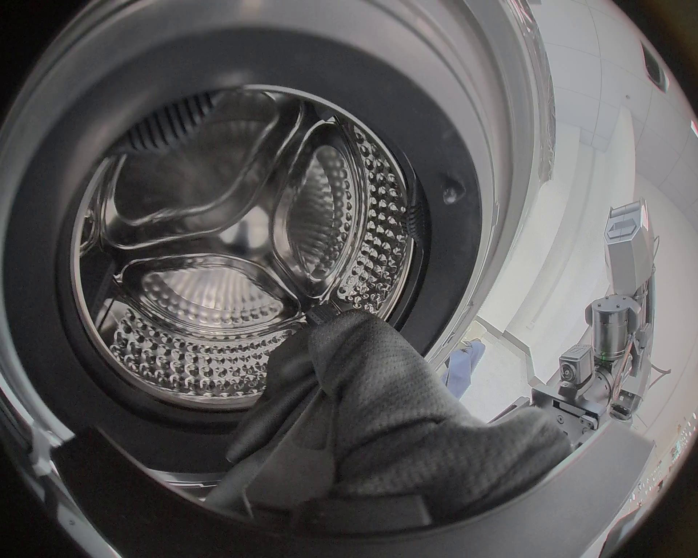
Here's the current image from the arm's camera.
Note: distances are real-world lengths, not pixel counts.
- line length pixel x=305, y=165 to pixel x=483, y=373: 1538 mm
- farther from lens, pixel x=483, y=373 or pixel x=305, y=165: pixel x=483, y=373
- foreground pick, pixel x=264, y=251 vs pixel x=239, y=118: pixel x=239, y=118
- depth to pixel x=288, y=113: 237 mm
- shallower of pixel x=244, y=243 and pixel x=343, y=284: pixel x=244, y=243
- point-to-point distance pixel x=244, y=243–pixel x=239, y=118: 206 mm
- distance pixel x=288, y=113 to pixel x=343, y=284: 369 mm
